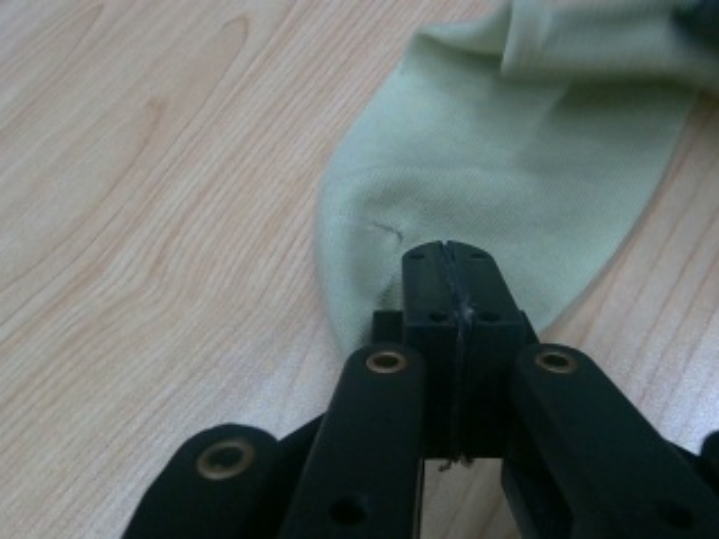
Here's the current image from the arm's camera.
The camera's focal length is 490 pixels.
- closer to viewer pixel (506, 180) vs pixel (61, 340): Pixel (506, 180).
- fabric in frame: Yes.
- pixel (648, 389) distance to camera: 9.5 cm.
